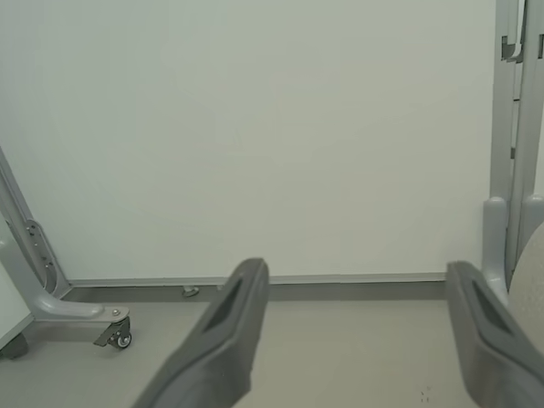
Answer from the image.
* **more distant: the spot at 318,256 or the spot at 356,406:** The spot at 318,256
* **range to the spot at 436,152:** 30 inches
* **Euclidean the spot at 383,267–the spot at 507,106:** 15 inches
